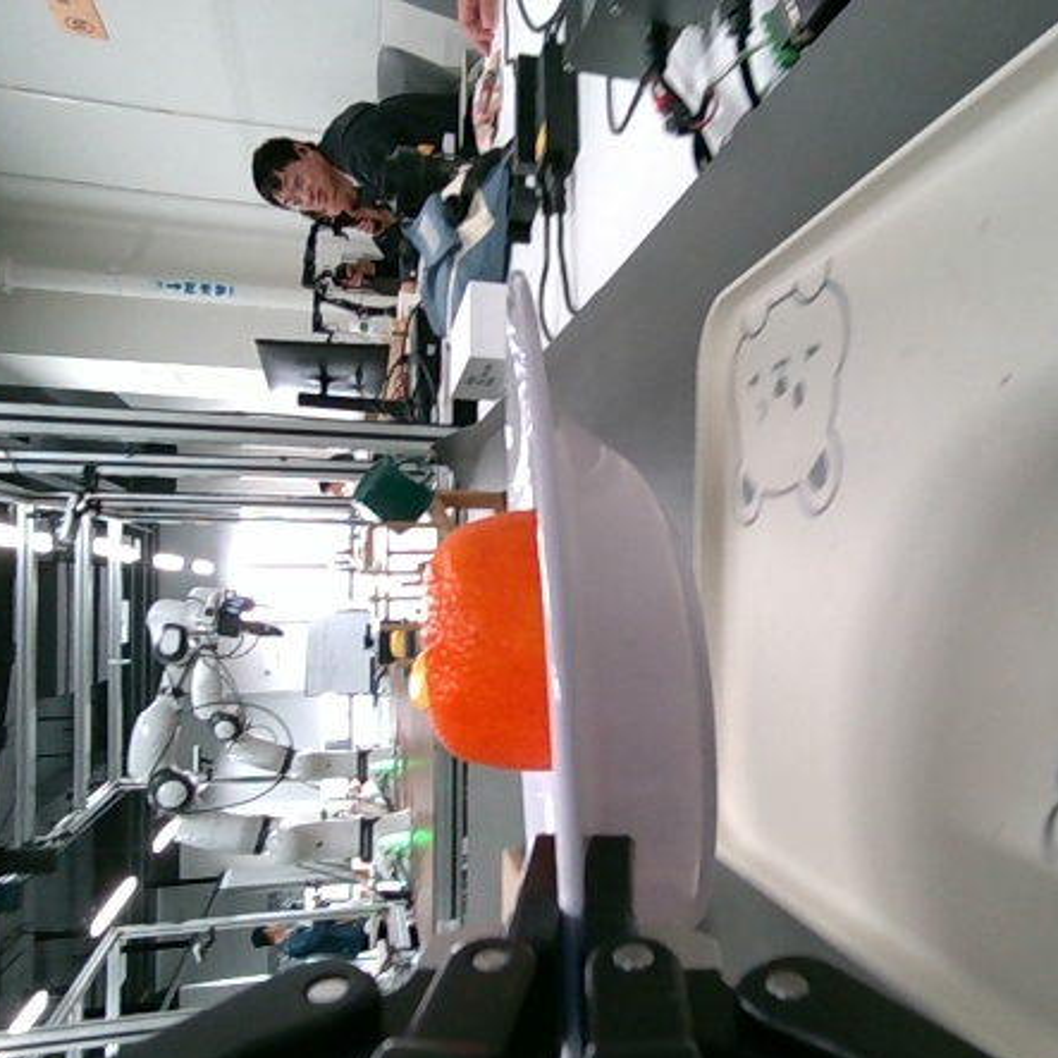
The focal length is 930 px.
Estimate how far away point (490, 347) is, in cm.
109.2
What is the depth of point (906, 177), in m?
0.303
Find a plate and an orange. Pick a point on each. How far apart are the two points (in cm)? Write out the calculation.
Plate: at (631, 703), depth ≈ 16.1 cm
Orange: at (483, 626), depth ≈ 20.1 cm
Gap across the image ≈ 3.4 cm
Depth gap = 20.1 − 16.1 = 4.0 cm
Distance = √(gap across the image² + depth gap²) = √(3.4² + 4.0²) = 5.2 cm
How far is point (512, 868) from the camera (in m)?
0.967
